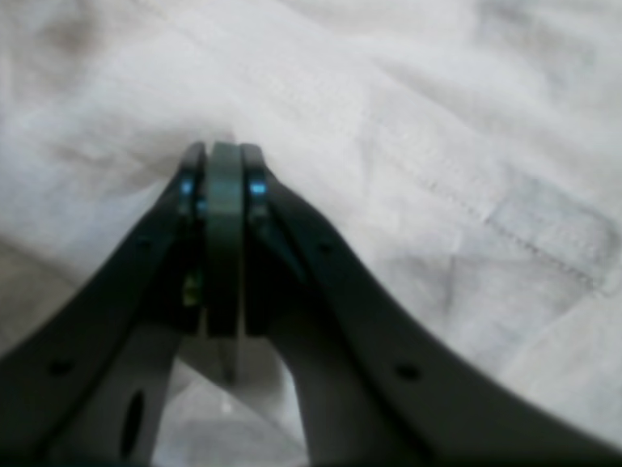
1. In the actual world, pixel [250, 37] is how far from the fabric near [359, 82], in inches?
Approximately 1.2 in
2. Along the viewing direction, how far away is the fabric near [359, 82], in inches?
Approximately 4.7 in
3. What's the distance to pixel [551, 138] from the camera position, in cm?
Approximately 13.6 cm
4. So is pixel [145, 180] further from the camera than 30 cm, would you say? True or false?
False
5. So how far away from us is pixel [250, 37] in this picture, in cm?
Approximately 11.4 cm
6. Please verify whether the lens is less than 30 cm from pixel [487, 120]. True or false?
True
